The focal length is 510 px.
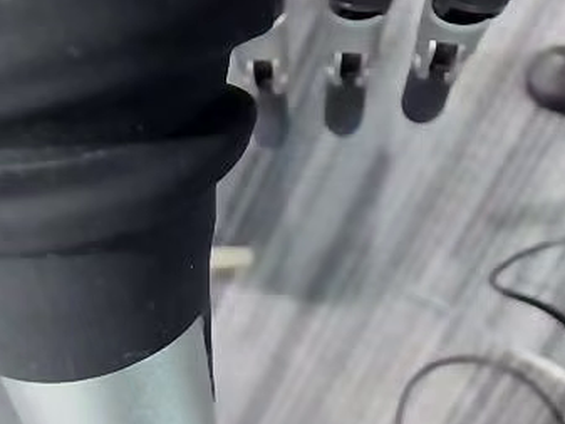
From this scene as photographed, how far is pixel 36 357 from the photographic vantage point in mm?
73

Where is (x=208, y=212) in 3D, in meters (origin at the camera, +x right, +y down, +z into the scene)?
(-0.011, 0.000, 0.078)

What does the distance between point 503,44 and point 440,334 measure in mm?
346

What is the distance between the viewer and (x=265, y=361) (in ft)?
2.308

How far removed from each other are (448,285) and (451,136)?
177mm

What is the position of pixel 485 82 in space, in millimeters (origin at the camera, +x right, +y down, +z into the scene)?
(231, -147, 554)

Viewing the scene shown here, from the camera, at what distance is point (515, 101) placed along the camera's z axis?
54.2 centimetres

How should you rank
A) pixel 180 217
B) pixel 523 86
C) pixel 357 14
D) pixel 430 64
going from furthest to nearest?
1. pixel 523 86
2. pixel 430 64
3. pixel 357 14
4. pixel 180 217

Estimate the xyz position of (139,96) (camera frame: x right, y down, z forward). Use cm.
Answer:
(-1.4, -1.2, 5.3)

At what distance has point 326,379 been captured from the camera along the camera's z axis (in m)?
0.670

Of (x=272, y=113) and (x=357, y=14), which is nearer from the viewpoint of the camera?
(x=357, y=14)

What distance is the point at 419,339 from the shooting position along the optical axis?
2.020 feet

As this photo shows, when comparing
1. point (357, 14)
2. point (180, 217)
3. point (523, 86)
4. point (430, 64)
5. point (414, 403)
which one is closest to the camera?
point (180, 217)

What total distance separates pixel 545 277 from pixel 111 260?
0.582m

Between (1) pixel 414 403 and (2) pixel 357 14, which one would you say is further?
(1) pixel 414 403

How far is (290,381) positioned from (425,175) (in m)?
0.325

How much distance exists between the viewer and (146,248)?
2.69 inches

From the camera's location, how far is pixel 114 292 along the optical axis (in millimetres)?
70

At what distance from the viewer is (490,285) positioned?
1.889 ft

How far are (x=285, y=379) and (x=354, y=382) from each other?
3.74 inches

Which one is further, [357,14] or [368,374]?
[368,374]

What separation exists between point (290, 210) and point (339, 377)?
0.734 ft

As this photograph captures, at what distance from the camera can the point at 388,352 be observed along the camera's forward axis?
633mm
